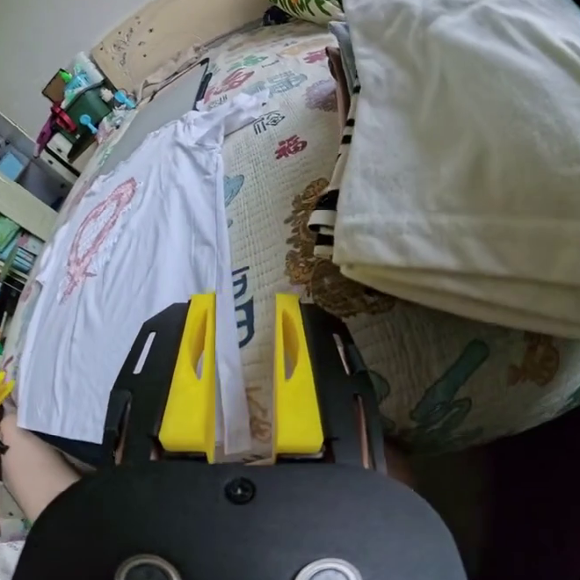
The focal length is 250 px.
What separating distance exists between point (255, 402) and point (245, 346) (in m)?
0.068

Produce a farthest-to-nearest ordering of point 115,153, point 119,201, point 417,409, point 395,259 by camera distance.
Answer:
point 115,153
point 119,201
point 417,409
point 395,259

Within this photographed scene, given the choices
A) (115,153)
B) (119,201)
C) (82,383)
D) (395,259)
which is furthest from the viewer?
(115,153)

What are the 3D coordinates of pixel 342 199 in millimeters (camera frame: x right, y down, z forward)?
(36, -60, 160)

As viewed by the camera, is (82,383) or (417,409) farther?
(82,383)

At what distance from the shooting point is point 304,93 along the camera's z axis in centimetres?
51.5

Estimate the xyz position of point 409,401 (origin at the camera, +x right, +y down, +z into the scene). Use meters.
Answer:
(0.127, 0.111, 0.227)

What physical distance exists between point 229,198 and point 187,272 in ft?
0.529

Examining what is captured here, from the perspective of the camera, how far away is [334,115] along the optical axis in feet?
1.407

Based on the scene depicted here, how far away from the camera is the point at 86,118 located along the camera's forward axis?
169.8 cm

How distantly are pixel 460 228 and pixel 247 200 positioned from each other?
1.140 ft

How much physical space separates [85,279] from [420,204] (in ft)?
2.176

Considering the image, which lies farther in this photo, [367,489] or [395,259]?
[395,259]

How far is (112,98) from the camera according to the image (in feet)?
5.450

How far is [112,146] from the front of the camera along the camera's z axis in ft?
3.617

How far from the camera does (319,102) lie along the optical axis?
47.3 cm

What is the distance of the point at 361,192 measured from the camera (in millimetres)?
152

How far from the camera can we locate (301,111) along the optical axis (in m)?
0.476

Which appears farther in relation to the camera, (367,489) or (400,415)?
(400,415)

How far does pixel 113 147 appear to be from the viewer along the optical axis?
1.045 m

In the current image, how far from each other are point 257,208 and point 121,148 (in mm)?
1088

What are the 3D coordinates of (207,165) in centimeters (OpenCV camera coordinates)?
(-16.9, -27.4, 47.8)

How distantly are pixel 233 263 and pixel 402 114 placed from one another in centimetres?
27.4
